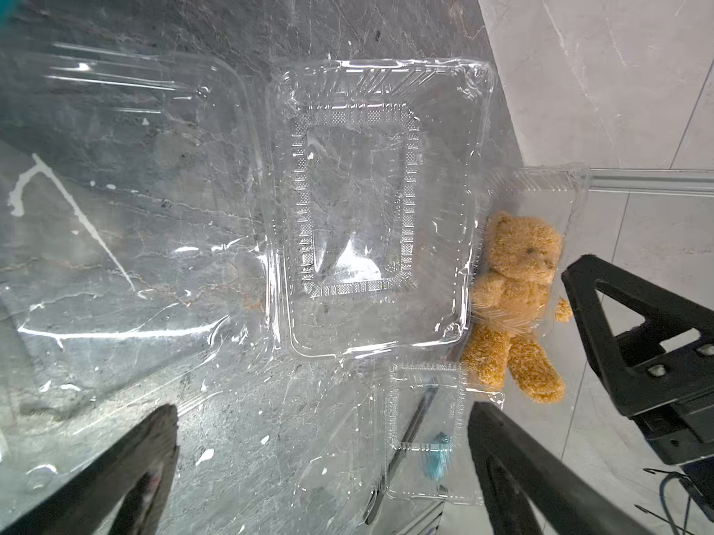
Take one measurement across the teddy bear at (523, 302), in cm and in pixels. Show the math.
Real size ≈ 27.2 cm
Edges: (513, 378), (536, 217)
Size in the image = √((536 − 513)² + (378 − 217)²) = 163 px
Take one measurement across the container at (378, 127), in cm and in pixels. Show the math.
Real size ≈ 29.0 cm
Edges: (381, 60), (384, 353)
Size in the image = √((384 − 381)² + (353 − 60)²) = 293 px
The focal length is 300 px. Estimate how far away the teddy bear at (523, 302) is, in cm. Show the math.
Depth = focal length × real size / size in the image = 300 × 27.2 / 163 = 50.1 cm
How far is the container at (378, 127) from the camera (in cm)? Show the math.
Depth = focal length × real size / size in the image = 300 × 29.0 / 293 = 29.7 cm
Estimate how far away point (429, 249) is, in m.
0.40
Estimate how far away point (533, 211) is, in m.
0.71
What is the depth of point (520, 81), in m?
0.50
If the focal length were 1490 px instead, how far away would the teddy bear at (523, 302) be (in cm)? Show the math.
Depth = focal length × real size / size in the image = 1490 × 27.2 / 163 = 248.6 cm
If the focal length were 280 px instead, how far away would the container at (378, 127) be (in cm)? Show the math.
Depth = focal length × real size / size in the image = 280 × 29.0 / 293 = 27.7 cm
